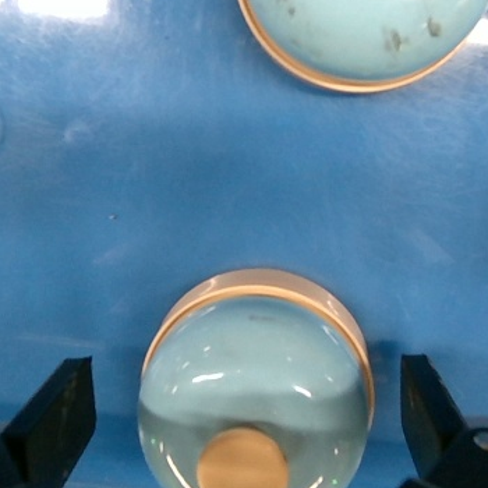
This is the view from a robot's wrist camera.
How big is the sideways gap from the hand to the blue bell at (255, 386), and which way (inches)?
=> 0.2 inches to the right
